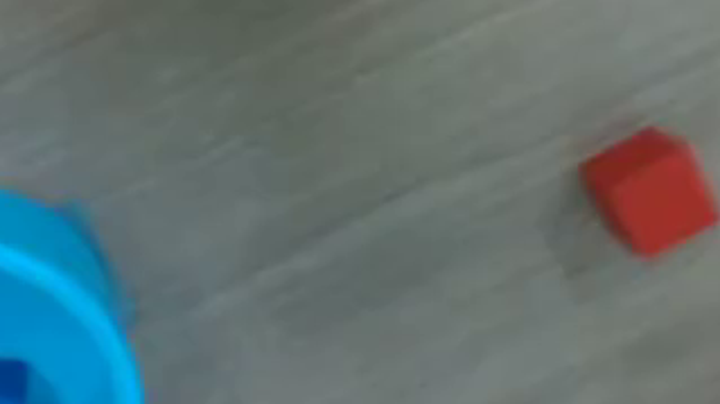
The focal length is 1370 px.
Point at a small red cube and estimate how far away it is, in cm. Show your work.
Position in the image: (646, 186)
Edges: (626, 142), (678, 242)
Apparent span = √((678 − 626)² + (242 − 142)²) = 113 px
Real span ≈ 3.2 cm
Depth = focal length × real span / apparent span = 1370 × 3.2 / 113 = 38.8 cm
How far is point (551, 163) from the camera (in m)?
0.416
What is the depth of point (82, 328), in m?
0.405
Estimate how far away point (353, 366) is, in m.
0.426
